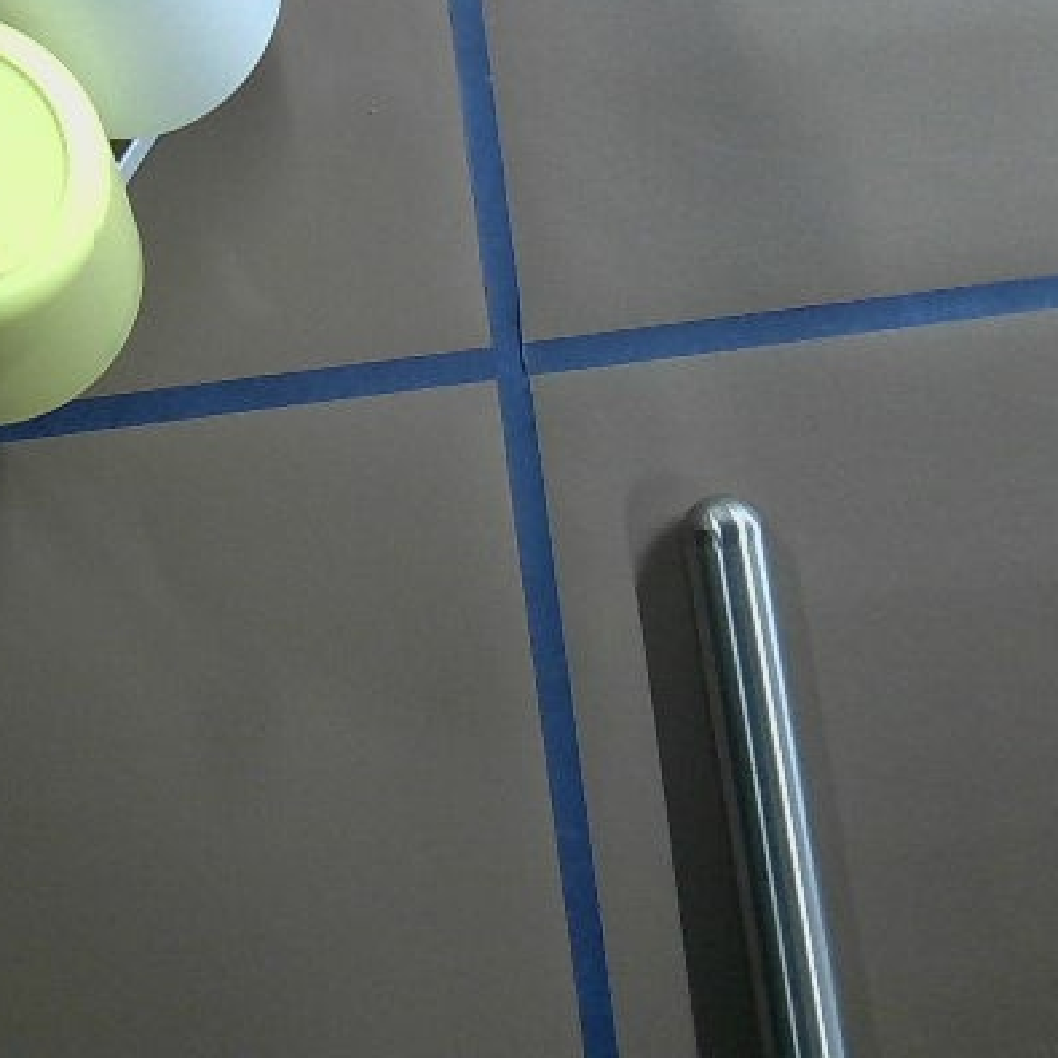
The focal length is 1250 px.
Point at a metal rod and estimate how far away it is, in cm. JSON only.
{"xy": [729, 542], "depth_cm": 34.7}
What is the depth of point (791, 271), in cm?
36.6
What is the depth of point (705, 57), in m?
0.367
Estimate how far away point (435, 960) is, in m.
0.362
